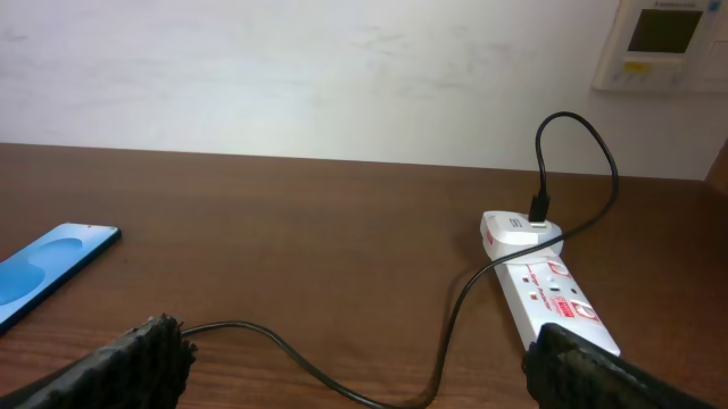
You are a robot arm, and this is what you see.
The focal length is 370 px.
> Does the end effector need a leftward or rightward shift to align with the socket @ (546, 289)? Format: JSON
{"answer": "right"}
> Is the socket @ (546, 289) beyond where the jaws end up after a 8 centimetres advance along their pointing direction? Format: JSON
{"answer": true}
